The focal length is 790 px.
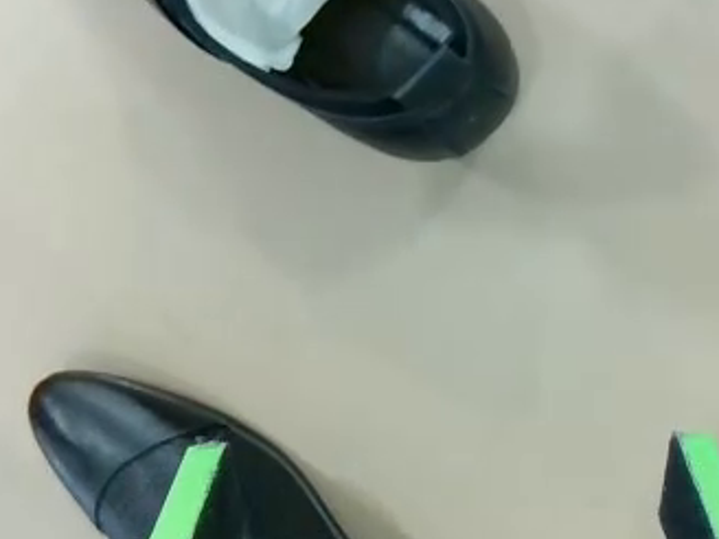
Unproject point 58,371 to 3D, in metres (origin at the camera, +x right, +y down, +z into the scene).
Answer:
(-0.163, 0.055, 0.406)

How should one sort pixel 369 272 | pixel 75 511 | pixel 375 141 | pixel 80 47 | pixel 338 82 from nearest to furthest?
1. pixel 375 141
2. pixel 338 82
3. pixel 369 272
4. pixel 80 47
5. pixel 75 511

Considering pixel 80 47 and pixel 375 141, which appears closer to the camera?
pixel 375 141

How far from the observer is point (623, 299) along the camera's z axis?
0.325 metres

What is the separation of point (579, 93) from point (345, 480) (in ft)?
0.681

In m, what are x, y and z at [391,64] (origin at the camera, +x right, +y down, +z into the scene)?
(0.012, -0.081, 0.306)

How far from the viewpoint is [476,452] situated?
13.85 inches

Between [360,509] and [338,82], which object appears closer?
[338,82]

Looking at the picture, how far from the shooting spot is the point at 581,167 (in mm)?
321

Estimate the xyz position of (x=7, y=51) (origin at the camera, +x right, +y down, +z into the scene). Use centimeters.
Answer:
(-19.1, -11.4, 38.9)

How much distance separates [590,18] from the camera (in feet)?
1.021

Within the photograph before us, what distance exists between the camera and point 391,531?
0.369 meters

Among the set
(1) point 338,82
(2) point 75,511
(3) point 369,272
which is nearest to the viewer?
(1) point 338,82

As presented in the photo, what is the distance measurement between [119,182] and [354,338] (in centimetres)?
13.9

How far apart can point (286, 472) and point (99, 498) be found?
9.1 cm

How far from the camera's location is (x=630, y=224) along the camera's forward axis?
31.9 cm

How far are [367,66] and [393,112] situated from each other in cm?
6.6

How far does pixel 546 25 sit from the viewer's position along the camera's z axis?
316mm

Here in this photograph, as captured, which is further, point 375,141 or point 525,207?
point 525,207

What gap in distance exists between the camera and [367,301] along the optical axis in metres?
0.355

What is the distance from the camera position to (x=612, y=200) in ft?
1.049

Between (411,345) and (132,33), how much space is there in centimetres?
20.0

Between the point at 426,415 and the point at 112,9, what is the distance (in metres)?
0.247
